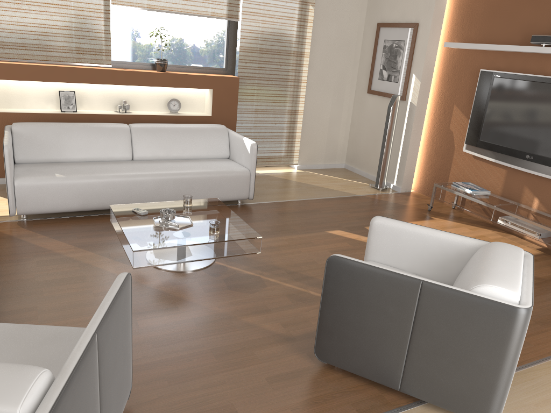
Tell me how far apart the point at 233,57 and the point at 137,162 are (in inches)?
78.9

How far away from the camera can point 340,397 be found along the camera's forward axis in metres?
2.33

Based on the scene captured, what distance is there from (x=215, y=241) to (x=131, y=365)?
1.25 meters

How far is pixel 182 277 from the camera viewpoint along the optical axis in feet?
11.0

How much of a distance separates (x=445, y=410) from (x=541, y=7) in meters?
3.95

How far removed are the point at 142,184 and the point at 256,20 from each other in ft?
8.49

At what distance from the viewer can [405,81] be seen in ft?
18.8

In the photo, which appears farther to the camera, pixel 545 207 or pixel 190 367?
pixel 545 207

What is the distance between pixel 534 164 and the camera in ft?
15.0

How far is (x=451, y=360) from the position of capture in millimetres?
2159

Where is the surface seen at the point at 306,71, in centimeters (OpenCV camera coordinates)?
(40, -175, 619)

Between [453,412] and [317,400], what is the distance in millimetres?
633

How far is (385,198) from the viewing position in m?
5.67

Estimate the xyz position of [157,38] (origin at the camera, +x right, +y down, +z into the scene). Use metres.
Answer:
(-1.36, -1.93, 5.48)

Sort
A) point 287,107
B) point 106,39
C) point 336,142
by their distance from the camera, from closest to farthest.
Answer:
point 106,39 → point 287,107 → point 336,142

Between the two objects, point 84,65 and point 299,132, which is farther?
point 299,132

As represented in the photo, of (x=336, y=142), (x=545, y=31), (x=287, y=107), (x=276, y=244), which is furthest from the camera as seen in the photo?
(x=336, y=142)

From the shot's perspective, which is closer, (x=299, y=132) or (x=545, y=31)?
(x=545, y=31)

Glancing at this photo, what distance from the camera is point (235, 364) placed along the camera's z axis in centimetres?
250

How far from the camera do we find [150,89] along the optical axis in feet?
18.2

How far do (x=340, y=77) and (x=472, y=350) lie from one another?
4.98 metres

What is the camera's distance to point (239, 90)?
5.85 m

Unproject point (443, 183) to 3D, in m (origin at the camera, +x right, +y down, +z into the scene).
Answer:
(1.82, -0.25, 5.20)
